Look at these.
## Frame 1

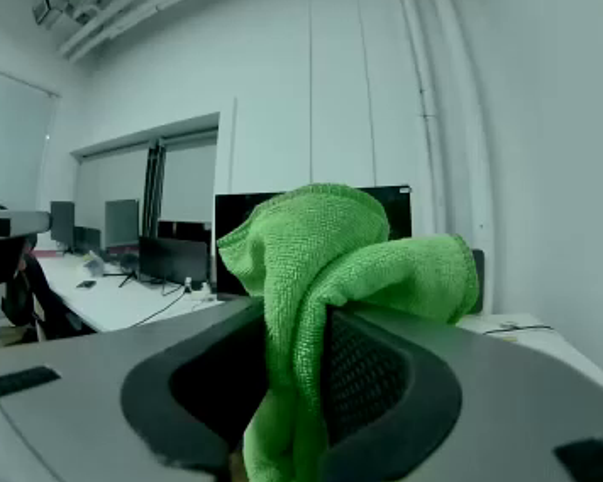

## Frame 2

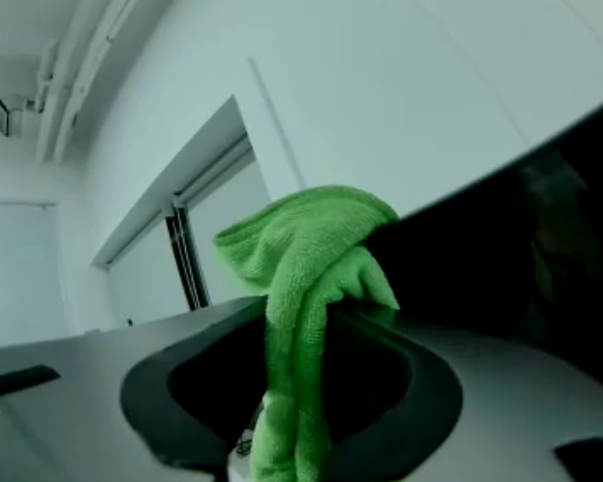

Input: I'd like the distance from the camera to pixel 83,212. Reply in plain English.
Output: Its depth is about 197.8 cm.
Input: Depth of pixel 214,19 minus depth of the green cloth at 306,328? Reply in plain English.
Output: About 65.1 cm.
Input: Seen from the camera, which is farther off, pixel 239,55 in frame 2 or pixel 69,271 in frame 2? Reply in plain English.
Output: Probably pixel 69,271 in frame 2.
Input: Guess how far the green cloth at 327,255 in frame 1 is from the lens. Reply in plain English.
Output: Looks like 10.1 cm.
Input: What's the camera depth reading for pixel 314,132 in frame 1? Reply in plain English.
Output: Maybe 116.9 cm.
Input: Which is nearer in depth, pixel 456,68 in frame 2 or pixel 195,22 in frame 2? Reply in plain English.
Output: Pixel 456,68 in frame 2 is in front.
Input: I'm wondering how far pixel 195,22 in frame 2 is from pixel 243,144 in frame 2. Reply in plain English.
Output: 63.8 cm or so.
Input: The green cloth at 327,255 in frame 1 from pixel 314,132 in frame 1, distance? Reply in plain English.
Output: Roughly 119.5 cm.
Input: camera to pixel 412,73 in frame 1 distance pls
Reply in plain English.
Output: Somewhere near 89.3 cm.
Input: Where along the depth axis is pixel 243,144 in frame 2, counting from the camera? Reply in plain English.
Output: Pixel 243,144 in frame 2 sits about 93.0 cm away.
